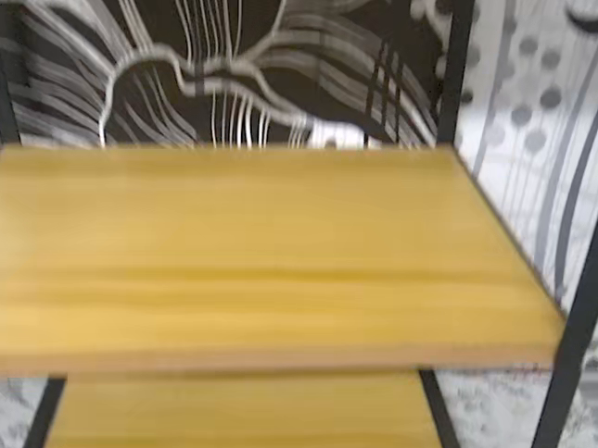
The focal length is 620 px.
Measured in 3D, the distance from the point at [41, 274] to the wooden shelf at [213, 259] is 8.1 cm.
The distance from the camera to the wooden shelf at [213, 259] is 30.7 cm.
When the point at [440, 97] and the point at [286, 315] are compared by camera distance, the farther is the point at [440, 97].
In this image, the depth of the point at [315, 38] is roughly 45.8 cm.
